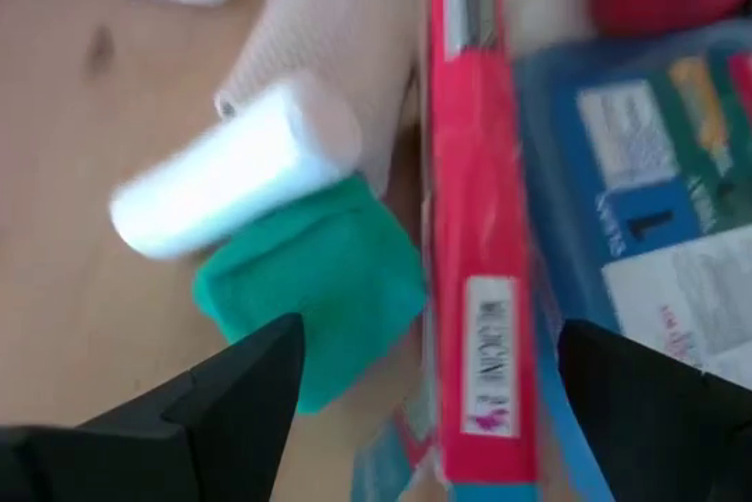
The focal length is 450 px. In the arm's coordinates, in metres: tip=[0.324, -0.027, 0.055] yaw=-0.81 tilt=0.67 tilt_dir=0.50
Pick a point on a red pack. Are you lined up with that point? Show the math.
Red pack: at (478, 251)
Going straight down, the gripper lands at: (432, 334)
Gap right in the picture ≈ 0.004 m
Gap up in the picture ≈ 0.014 m
Picture right, in the arm's axes = (cos(yaw), sin(yaw)) = (cos(-0.81), sin(-0.81)) = (0.689, -0.724)
Picture up, in the arm's axes = (-sin(yaw), cos(yaw)) = (0.724, 0.689)
Move = gap right · picture right + gap up · picture up = 0.004 · (0.689, -0.724) + 0.014 · (0.724, 0.689) = (0.013, 0.007) m
New position = tip + move = (0.324, -0.027) + (0.013, 0.007) = (0.337, -0.020) m
Distance to move = √(0.013² + 0.007²) = 0.015 m
Lined up (within 0.02 m)? 0.015 < 0.02, so yes
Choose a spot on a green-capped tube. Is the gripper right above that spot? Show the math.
Green-capped tube: at (312, 285)
Going straight down, the gripper lands at: (432, 334)
Gap right in the picture ≈ -0.029 m
Gap up in the picture ≈ 0.013 m
Picture right, in the arm's axes = (cos(yaw), sin(yaw)) = (cos(-0.81), sin(-0.81)) = (0.689, -0.724)
Picture up, in the arm's axes = (-sin(yaw), cos(yaw)) = (0.724, 0.689)
Move = gap right · picture right + gap up · picture up = -0.029 · (0.689, -0.724) + 0.013 · (0.724, 0.689) = (-0.011, 0.030) m
New position = tip + move = (0.324, -0.027) + (-0.011, 0.030) = (0.313, 0.003) m
Distance to move = √((-0.011)² + 0.030²) = 0.032 m
Lined up (within 0.02 m)? 0.032 ≥ 0.02, so no
